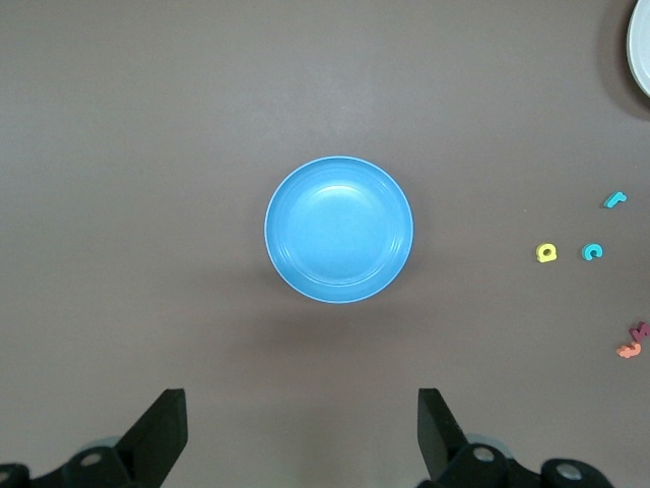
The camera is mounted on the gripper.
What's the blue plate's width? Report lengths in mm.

Just about 195 mm.

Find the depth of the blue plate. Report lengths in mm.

539 mm.

